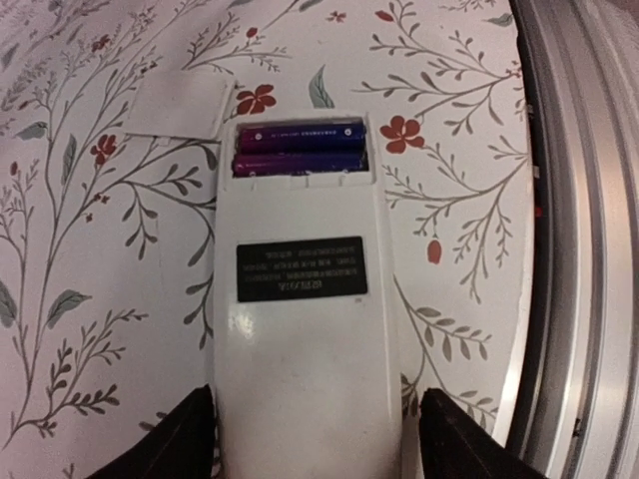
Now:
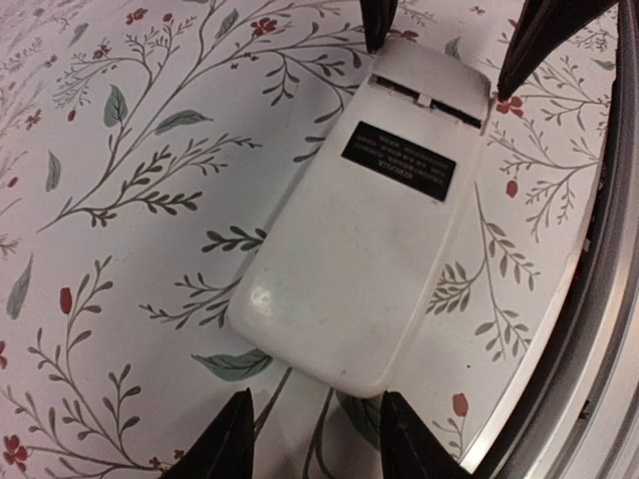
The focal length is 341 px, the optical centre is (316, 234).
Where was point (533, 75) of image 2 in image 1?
[422, 77]
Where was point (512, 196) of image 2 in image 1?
[437, 260]
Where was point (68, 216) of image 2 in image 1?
[18, 431]
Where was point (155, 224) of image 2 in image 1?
[92, 425]
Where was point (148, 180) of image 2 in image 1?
[65, 382]
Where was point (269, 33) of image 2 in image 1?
[111, 157]
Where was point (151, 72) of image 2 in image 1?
[19, 249]
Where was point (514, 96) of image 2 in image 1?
[408, 120]
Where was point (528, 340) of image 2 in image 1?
[495, 409]
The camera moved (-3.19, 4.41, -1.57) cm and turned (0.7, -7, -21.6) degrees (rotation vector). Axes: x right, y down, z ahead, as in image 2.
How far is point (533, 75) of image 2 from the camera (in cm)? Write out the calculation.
In image 1: (422, 77)
Lens distortion: too large to triangulate
Depth by eye ~ 14.8 cm
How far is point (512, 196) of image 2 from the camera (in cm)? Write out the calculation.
In image 1: (437, 260)
Lens distortion: too large to triangulate
Depth by eye ~ 12.4 cm
